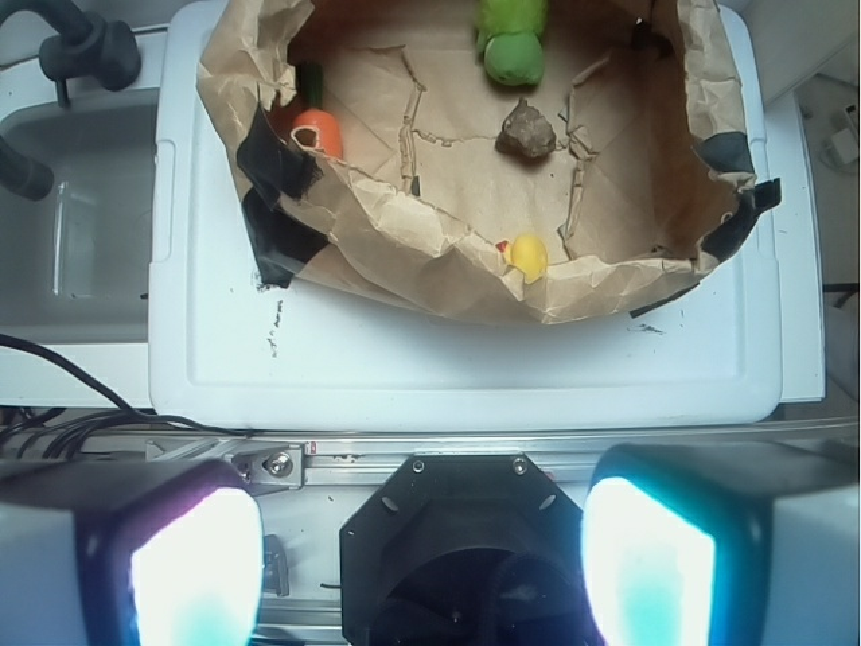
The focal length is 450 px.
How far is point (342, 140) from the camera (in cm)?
28.2
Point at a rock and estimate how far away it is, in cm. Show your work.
Position in the image: (528, 135)
Edges: (515, 154), (542, 116)
Size in pixels = √((542 - 515)² + (154 - 116)²) = 47 px
Real size ≈ 2.7 cm
Depth = focal length · real size / size in pixels = 450 · 2.7 / 47 = 25.9 cm
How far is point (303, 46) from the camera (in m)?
0.285
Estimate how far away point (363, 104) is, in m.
0.288
